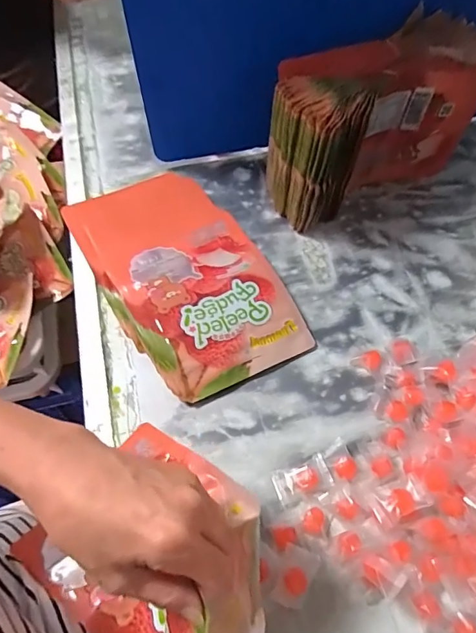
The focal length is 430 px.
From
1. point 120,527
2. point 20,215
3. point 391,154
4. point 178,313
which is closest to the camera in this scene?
point 120,527

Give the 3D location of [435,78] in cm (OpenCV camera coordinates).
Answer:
(23.5, -27.7, 52.4)

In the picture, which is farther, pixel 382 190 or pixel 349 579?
pixel 382 190

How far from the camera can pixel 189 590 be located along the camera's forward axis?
0.791 ft

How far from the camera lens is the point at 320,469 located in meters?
0.396

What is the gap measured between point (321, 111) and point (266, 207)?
0.575ft

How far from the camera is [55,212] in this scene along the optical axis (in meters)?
0.665

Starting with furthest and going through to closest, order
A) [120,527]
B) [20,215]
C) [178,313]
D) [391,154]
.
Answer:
1. [20,215]
2. [391,154]
3. [178,313]
4. [120,527]

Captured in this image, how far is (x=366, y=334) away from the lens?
49.1 centimetres

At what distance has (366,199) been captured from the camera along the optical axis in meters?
0.627

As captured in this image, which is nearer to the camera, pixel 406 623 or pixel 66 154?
pixel 406 623

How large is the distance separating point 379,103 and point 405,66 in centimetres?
4.4

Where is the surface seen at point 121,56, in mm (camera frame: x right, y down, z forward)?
(-202, -459, 859)

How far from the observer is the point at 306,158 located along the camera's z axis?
1.629 feet

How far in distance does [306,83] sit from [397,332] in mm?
289

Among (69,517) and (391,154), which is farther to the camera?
(391,154)

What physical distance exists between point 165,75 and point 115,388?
0.383 meters

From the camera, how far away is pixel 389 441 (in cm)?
40.8

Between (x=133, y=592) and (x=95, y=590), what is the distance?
119 mm

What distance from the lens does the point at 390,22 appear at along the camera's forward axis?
0.525 meters

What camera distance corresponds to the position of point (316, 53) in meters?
0.525

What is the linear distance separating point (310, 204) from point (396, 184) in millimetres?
180

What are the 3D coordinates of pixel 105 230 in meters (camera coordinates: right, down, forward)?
(-0.164, -0.105, 0.583)
